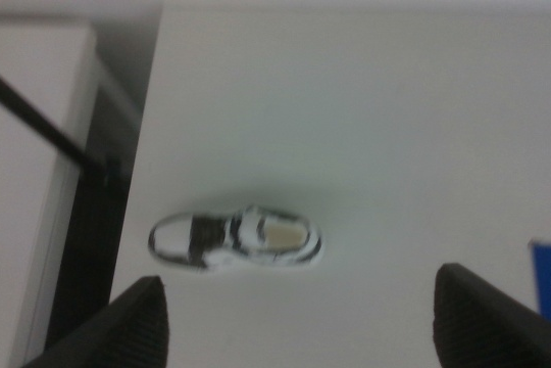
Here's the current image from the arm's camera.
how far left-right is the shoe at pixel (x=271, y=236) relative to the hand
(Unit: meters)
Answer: 0.019m left, more or less.
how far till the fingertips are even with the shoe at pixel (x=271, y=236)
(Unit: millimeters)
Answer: Still 261mm.
